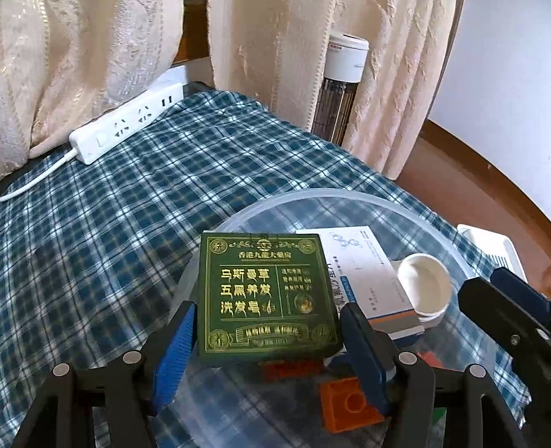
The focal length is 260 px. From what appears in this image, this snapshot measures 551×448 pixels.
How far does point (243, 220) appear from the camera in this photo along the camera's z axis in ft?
0.589

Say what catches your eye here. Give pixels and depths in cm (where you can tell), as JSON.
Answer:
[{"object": "white medicine box", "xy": [360, 263], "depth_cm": 16.9}, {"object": "clear plastic basin", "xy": [352, 200]}, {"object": "white power strip", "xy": [128, 122], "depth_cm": 29.0}]

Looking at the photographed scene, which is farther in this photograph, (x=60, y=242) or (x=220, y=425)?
(x=60, y=242)

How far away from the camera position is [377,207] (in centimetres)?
20.6

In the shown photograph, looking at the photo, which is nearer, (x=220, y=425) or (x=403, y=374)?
(x=403, y=374)

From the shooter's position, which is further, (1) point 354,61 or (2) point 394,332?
(1) point 354,61

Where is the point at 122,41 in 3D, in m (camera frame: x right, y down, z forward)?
(-0.164, -0.203, 0.196)

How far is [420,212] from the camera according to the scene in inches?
9.73

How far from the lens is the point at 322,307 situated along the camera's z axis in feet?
0.371

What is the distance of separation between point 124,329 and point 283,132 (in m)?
0.284

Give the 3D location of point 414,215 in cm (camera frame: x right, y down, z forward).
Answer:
(11.9, -0.8, 20.0)

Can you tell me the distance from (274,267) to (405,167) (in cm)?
182.8

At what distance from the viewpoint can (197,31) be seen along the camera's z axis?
360 millimetres

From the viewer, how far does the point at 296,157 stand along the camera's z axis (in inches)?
11.26

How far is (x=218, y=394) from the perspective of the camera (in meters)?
0.130

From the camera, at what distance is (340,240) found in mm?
185

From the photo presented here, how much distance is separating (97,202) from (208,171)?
0.406 ft

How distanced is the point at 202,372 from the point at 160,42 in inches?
13.74
